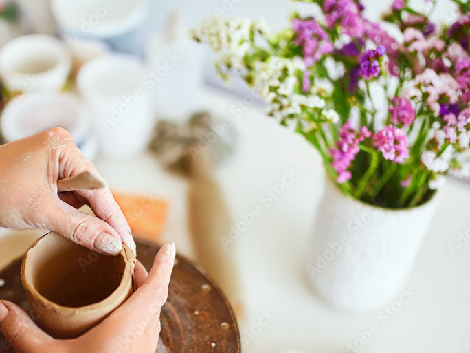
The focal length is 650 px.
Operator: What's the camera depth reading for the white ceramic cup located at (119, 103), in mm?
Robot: 766 millimeters
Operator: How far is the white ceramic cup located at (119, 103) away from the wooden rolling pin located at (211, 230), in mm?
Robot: 187 millimeters
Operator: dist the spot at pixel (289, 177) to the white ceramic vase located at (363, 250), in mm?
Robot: 214 millimeters
